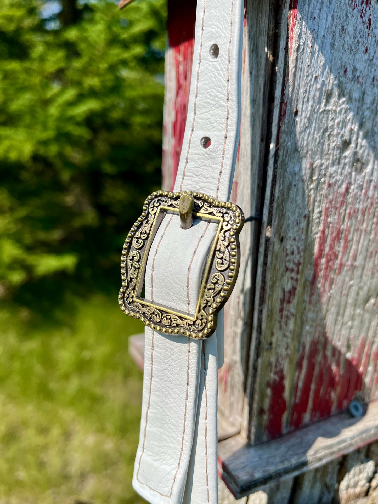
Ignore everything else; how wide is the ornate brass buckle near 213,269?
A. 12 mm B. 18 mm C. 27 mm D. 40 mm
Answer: D
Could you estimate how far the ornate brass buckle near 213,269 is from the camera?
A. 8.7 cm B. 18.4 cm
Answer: B
